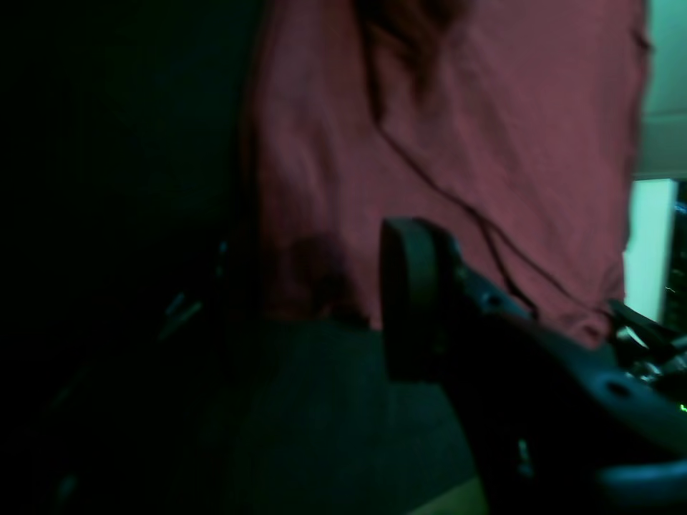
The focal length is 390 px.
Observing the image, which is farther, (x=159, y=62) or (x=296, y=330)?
(x=296, y=330)

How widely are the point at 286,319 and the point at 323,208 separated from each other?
0.131ft

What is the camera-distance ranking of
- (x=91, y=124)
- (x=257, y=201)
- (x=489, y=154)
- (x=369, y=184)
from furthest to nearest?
(x=489, y=154) > (x=369, y=184) > (x=257, y=201) > (x=91, y=124)

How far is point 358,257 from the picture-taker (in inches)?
5.84

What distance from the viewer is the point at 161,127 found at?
96 mm

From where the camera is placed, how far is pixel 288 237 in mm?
124

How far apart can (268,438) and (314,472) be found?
28 mm

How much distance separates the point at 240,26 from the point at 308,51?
2.5 cm

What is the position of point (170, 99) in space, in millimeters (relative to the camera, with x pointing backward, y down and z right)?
(-97, -40, -44)

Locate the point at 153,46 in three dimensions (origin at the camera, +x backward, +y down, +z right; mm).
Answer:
(-94, -52, -47)

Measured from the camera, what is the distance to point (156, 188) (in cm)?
9.6

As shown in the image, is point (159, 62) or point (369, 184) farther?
point (369, 184)

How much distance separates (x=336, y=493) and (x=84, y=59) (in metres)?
0.162

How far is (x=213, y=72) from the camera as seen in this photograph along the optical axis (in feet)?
0.343

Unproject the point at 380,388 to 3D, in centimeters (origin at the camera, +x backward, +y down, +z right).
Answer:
(-16.6, 5.6, 1.6)

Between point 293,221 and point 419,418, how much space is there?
121 millimetres

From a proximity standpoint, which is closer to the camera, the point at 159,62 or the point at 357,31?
the point at 159,62

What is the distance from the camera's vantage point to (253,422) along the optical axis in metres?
0.124

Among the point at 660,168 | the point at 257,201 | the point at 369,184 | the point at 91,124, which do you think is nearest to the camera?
the point at 91,124

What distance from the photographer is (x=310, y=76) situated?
0.422 feet

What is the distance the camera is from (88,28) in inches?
3.32

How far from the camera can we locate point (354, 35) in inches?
5.72

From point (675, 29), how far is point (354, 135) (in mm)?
811
